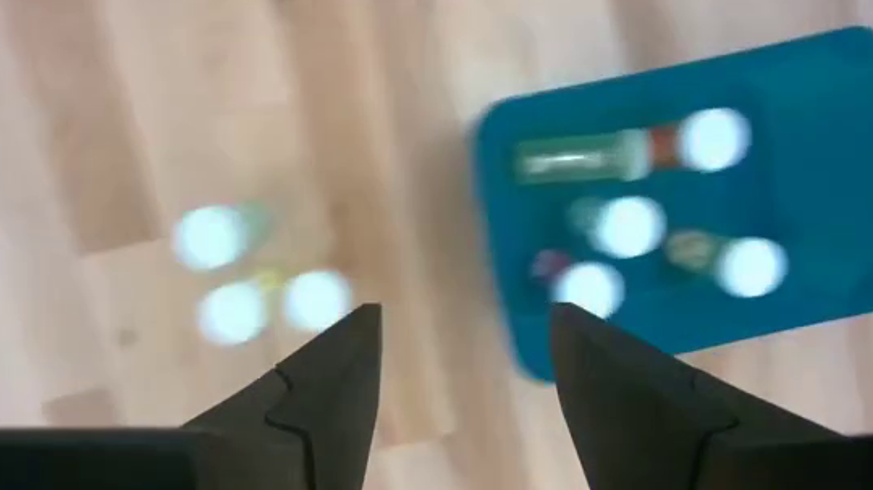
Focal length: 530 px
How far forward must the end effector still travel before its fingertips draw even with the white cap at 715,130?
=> 13.2 cm
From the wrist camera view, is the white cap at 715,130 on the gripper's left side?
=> nope
